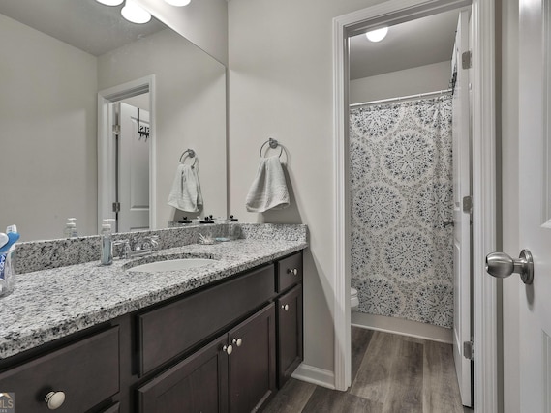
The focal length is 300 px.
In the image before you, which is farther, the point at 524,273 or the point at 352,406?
the point at 352,406

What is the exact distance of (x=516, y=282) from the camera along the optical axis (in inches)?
50.0

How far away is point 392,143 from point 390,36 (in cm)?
83

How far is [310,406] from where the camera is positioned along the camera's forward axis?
161 centimetres

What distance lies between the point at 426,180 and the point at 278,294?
5.45 feet

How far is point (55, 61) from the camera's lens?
3.62 ft

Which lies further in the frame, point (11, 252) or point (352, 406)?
point (352, 406)

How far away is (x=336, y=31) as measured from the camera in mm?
1754

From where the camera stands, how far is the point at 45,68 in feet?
3.51

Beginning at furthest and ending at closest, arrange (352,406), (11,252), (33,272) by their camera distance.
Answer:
(352,406) > (33,272) > (11,252)

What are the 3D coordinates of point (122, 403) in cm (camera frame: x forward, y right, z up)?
(71, -37, -47)

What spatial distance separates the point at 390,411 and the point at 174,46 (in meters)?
2.29

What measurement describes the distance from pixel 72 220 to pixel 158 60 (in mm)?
964

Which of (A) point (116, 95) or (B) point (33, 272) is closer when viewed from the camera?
(B) point (33, 272)

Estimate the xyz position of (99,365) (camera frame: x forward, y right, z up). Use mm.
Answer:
(647, -388, -349)

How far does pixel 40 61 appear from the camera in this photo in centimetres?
105

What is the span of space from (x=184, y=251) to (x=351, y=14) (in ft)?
5.22

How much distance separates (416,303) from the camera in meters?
2.52

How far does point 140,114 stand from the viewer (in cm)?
150

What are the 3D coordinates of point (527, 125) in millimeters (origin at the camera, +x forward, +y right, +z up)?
(582, 466, 151)

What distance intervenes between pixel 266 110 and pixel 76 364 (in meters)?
1.71

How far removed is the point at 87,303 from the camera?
2.18ft

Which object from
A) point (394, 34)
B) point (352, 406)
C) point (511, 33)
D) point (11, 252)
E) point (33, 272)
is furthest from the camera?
point (394, 34)
